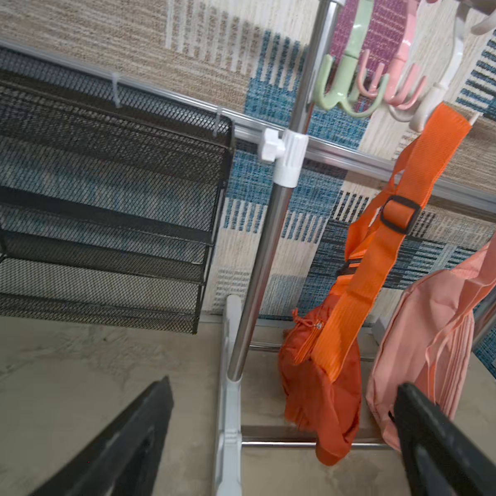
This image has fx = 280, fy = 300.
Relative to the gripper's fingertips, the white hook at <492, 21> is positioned 18 centimetres right, 14 centimetres up and 22 centimetres forward.
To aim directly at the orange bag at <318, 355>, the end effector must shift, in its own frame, down.
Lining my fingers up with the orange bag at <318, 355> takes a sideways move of 4 centimetres right.
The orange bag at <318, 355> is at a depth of 32 centimetres.
